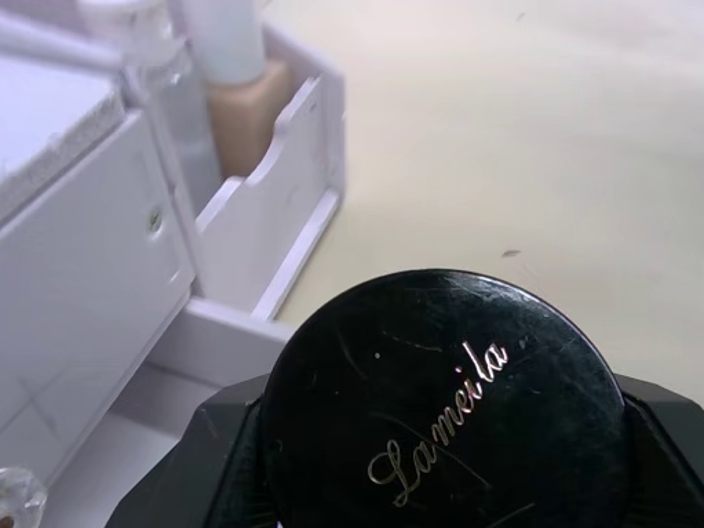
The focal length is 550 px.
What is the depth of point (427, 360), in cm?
7.7
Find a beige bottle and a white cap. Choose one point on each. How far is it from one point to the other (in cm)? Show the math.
Beige bottle: at (250, 88), depth ≈ 19.5 cm
White cap: at (137, 26), depth ≈ 14.9 cm
Difference across the image ≈ 2.1 cm
Depth difference = 19.5 - 14.9 = 4.6 cm
Straight-line distance = sqrt(difference across the image^2 + depth difference^2) = sqrt(2.1^2 + 4.6^2) = 5.1 cm
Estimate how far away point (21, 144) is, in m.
0.094
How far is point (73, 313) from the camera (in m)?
0.103
